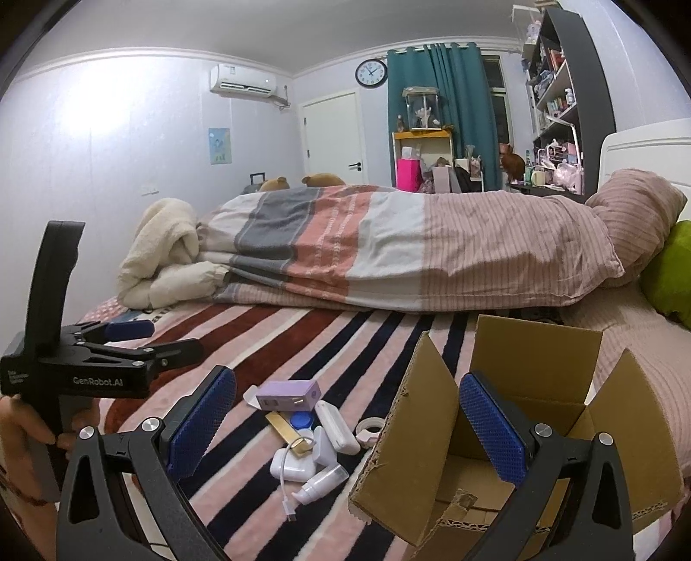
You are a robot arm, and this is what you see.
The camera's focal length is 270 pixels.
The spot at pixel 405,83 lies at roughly 217.7cm from the camera.
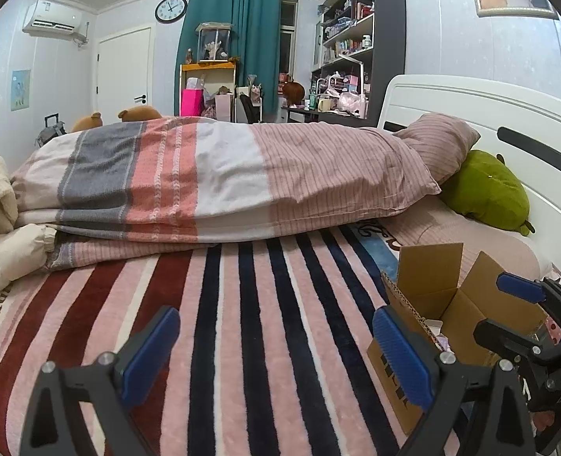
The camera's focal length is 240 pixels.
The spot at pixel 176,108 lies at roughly 240.2cm from the camera.
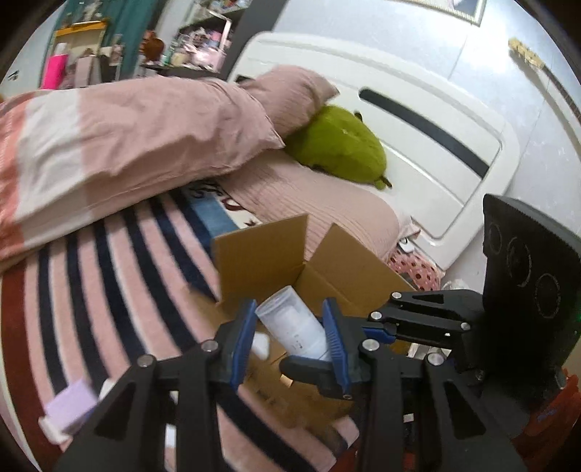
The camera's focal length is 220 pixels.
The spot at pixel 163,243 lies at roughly 36.6cm from the camera.
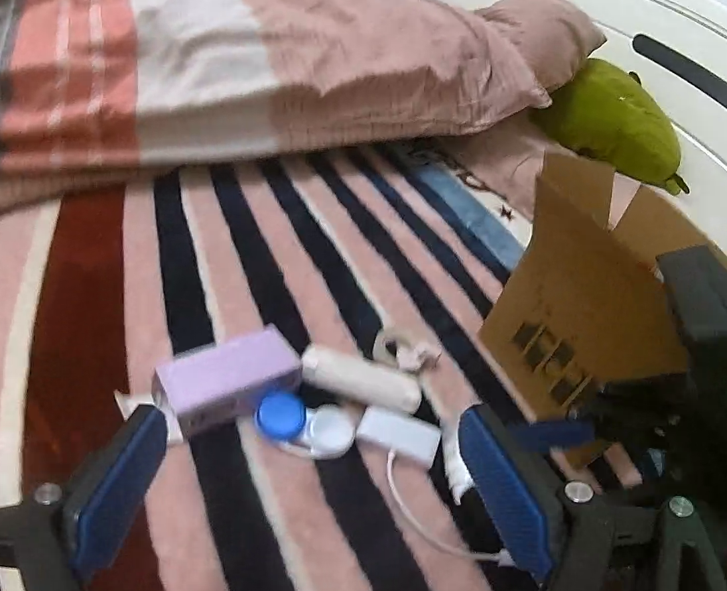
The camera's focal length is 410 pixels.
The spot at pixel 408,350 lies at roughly 31.8cm from the camera.
